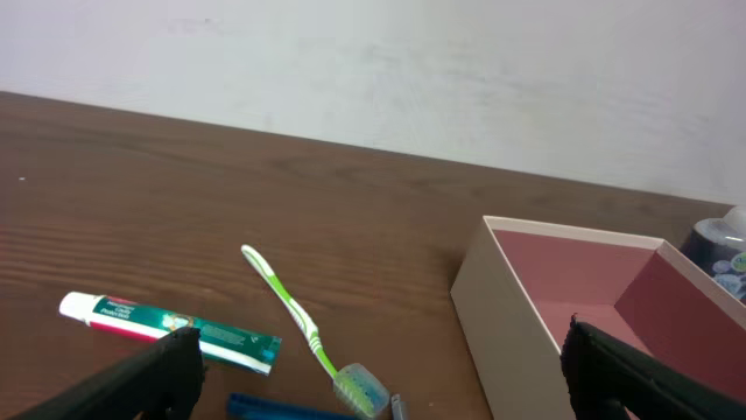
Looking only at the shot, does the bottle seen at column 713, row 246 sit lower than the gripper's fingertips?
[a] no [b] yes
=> a
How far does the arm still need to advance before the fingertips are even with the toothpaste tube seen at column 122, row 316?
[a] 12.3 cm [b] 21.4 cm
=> a
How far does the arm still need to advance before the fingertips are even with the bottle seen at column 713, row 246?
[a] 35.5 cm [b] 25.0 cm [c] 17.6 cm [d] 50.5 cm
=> b
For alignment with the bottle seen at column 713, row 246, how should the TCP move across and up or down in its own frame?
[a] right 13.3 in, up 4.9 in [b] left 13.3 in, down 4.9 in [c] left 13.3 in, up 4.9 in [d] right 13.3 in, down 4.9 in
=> d
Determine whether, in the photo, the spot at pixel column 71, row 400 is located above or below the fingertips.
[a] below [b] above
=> a
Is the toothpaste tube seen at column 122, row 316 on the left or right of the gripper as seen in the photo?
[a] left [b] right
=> a
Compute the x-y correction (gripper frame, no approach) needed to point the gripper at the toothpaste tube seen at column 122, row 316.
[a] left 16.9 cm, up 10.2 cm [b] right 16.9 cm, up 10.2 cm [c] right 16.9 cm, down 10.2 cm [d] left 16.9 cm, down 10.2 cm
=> d
